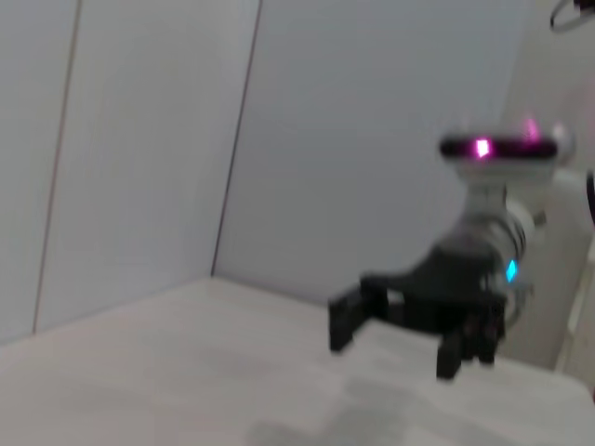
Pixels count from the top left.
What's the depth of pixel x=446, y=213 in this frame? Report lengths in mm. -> Close to 907 millimetres.
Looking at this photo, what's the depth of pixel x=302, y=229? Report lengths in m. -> About 0.939 metres.
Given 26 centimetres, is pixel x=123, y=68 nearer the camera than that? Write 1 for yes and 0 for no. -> 0
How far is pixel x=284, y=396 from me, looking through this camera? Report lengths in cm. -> It's roughly 57.6 centimetres from the lens.
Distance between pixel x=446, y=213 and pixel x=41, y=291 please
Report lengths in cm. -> I get 60.3 centimetres.
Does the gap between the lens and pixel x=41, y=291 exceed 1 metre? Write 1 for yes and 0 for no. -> 0
